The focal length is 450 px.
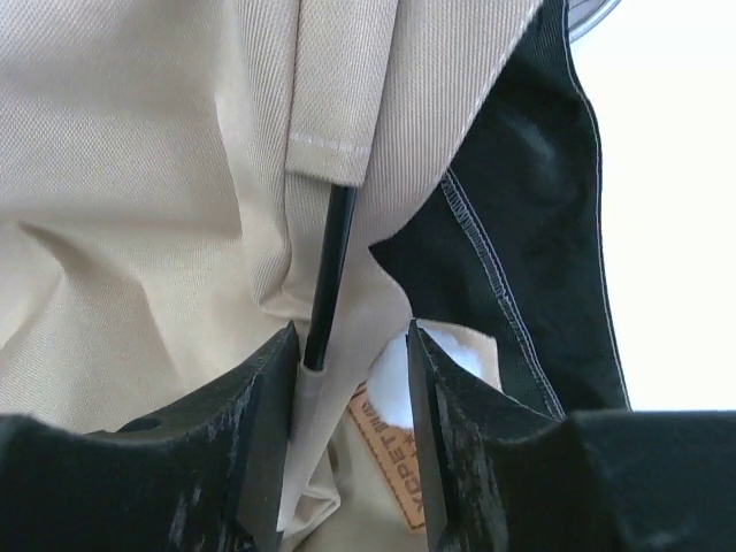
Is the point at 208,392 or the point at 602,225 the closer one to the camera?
the point at 208,392

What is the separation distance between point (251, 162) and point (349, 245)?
0.120 ft

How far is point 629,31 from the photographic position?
224mm

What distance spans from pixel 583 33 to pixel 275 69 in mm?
187

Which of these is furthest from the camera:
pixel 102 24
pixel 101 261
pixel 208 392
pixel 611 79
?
pixel 611 79

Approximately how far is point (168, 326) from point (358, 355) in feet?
0.266

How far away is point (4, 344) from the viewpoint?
0.178m

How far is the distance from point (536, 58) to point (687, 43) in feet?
0.280

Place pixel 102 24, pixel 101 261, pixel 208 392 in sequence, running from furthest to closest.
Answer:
pixel 101 261, pixel 102 24, pixel 208 392

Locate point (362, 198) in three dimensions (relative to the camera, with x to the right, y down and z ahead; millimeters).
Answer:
(-2, -22, 125)

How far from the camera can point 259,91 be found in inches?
4.42

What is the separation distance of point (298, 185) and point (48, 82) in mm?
83

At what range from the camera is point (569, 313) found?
234mm

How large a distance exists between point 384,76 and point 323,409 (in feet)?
0.335

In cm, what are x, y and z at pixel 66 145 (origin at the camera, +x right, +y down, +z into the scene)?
(-9.9, -4.3, 14.5)

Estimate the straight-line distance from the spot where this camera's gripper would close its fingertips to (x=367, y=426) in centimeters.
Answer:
6.3

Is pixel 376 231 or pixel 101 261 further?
pixel 101 261

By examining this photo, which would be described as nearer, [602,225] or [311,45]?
[311,45]

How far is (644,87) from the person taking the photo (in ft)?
0.755

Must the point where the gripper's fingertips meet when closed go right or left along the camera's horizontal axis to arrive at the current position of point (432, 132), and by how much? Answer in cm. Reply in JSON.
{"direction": "right", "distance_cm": 2.2}

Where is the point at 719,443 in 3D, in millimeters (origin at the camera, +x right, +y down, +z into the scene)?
(26, 12, 34)

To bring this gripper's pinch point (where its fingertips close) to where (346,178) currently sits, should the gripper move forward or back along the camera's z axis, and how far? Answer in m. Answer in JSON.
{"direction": "back", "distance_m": 0.036}

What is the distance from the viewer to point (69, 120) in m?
0.142

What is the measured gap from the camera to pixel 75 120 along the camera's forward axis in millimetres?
142

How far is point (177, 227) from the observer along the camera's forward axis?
16.8 cm

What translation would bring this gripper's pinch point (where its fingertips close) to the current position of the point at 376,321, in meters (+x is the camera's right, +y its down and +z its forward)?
(0.008, -0.005, 0.007)

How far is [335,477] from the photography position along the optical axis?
0.658 ft
